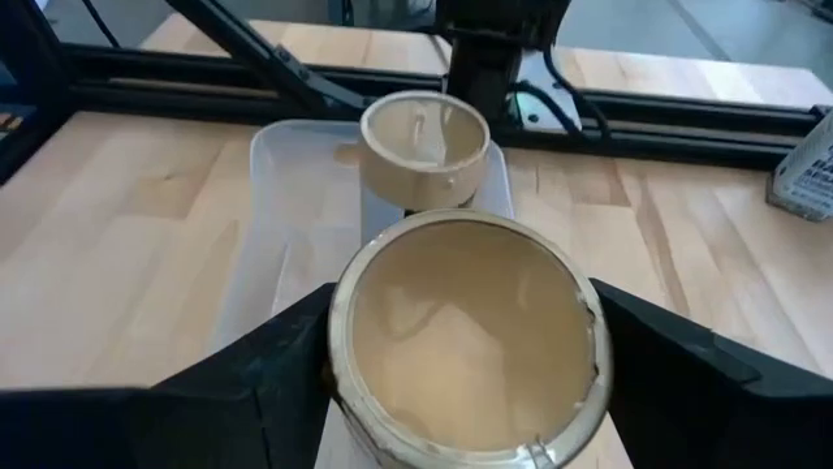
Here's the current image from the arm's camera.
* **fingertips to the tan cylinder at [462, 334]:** 2 cm
